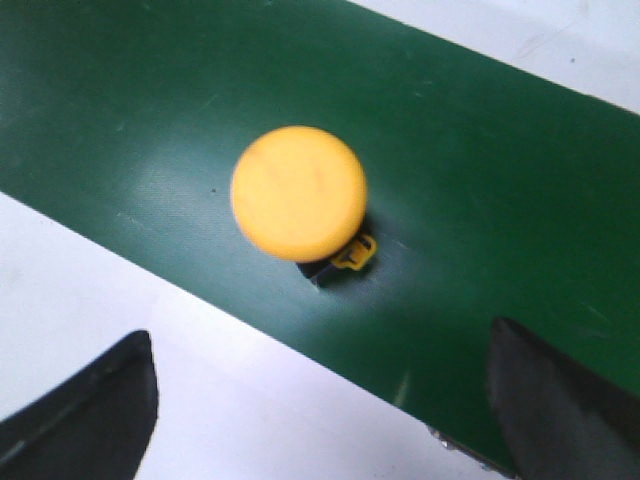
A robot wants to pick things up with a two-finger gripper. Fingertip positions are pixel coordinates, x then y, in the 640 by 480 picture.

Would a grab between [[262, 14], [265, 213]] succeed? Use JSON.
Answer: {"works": false, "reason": "finger_hits_object"}

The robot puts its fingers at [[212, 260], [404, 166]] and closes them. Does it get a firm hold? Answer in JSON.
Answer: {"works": true}

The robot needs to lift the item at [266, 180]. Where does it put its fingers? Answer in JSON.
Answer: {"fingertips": [[227, 256], [390, 171]]}

